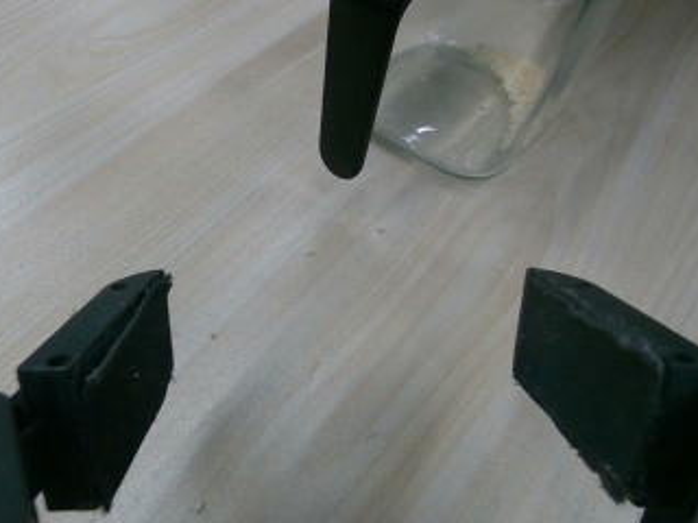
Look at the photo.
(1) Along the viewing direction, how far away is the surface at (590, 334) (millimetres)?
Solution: Around 77 millimetres
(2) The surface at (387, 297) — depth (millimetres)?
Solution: Around 142 millimetres
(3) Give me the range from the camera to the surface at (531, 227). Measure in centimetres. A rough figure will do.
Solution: Around 16 centimetres
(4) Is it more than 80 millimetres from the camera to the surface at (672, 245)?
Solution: Yes
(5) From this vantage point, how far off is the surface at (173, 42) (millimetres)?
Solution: Around 206 millimetres
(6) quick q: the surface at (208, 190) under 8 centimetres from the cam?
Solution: No
